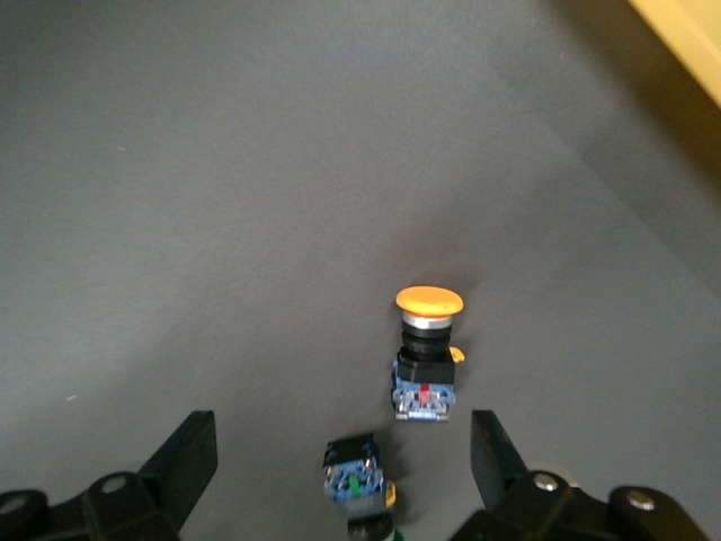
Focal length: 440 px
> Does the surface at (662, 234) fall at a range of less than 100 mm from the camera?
No
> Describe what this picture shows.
Two push-button switches with blue bases lie on a plain grey surface between the black fingers of a gripper, with a yellow edge in the top right corner.
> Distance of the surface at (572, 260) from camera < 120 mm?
No
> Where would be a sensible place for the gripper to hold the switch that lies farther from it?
Around its black middle body
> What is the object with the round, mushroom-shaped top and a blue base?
A push-button switch
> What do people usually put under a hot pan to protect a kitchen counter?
A trivet
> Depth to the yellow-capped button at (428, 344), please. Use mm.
248
